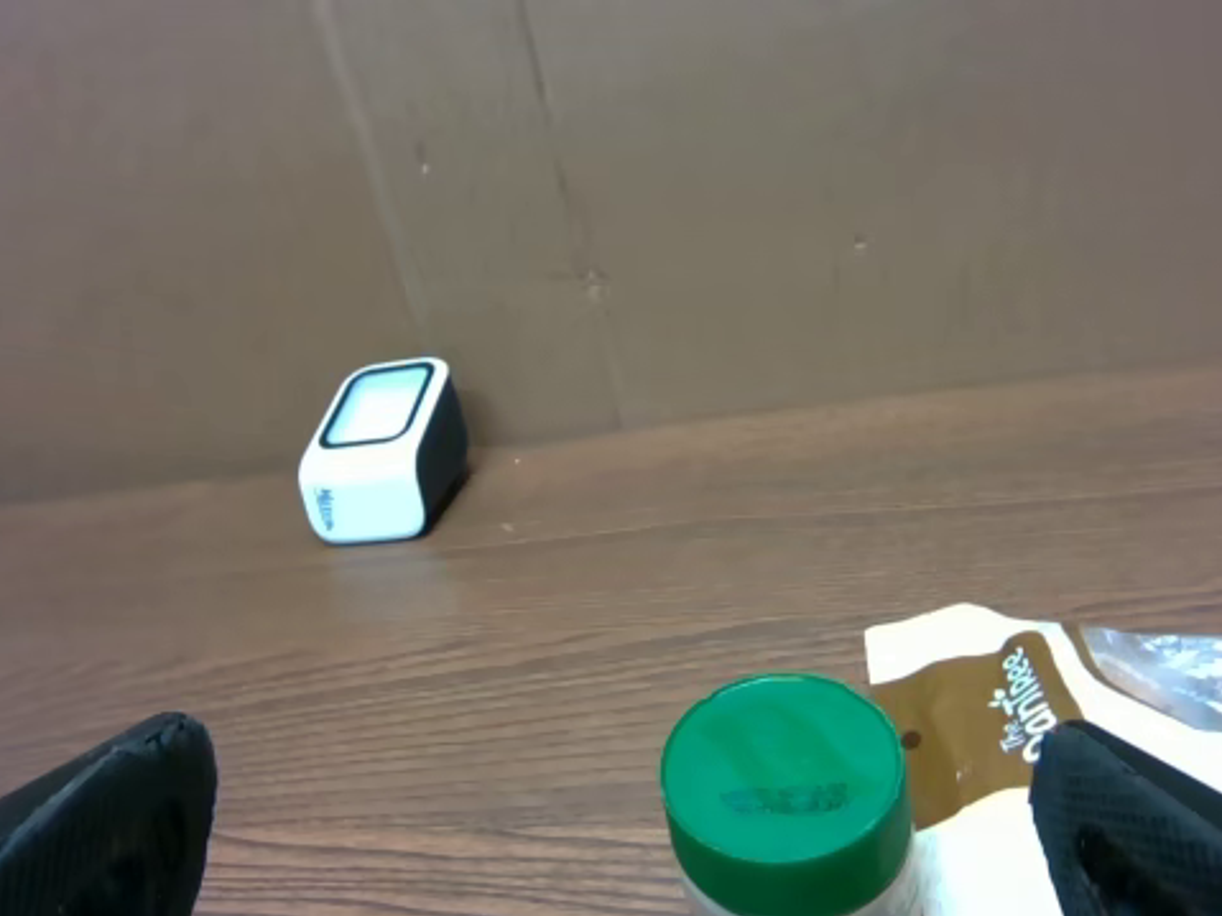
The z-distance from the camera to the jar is 21.8 centimetres.
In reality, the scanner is 12.0 centimetres wide.
